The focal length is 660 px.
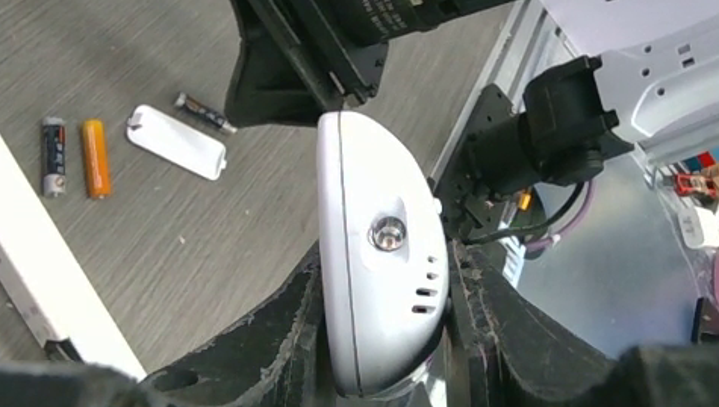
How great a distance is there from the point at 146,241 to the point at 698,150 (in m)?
0.581

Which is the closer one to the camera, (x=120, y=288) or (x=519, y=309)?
(x=519, y=309)

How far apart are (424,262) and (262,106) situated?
290 millimetres

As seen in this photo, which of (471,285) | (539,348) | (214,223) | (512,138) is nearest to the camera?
(539,348)

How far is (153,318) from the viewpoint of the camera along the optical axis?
0.367 m

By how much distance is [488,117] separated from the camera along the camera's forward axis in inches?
24.64

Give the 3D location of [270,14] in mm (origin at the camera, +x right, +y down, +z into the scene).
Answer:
(-42, -90, 309)

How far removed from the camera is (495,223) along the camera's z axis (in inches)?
22.85

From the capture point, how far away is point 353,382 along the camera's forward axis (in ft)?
0.311

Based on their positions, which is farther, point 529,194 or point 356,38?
point 529,194

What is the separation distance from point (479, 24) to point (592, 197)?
22.6 cm

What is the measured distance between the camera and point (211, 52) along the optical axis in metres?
0.446

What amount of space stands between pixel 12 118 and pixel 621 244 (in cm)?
62.8

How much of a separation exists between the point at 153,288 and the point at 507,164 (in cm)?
31.2

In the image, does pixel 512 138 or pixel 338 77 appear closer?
pixel 338 77

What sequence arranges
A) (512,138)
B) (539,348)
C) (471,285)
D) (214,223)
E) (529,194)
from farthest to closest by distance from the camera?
(529,194) > (512,138) > (214,223) > (471,285) > (539,348)

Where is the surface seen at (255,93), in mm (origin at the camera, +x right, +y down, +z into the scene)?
(-57, -61, 365)

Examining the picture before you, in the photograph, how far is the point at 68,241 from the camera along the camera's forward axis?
13.83 inches

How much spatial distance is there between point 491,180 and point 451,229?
65mm

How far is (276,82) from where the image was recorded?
356mm

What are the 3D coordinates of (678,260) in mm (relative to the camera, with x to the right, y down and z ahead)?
(422, 76, 835)

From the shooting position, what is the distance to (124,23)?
0.410m

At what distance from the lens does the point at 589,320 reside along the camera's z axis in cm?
64.9
